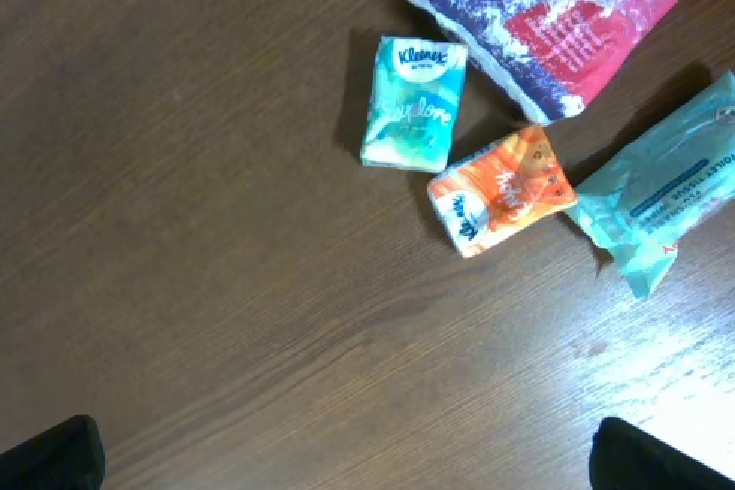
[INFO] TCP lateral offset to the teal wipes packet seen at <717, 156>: right 21 cm
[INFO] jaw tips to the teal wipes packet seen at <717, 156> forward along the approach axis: 20 cm
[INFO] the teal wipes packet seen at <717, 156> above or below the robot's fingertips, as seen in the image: above
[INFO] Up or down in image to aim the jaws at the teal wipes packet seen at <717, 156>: up
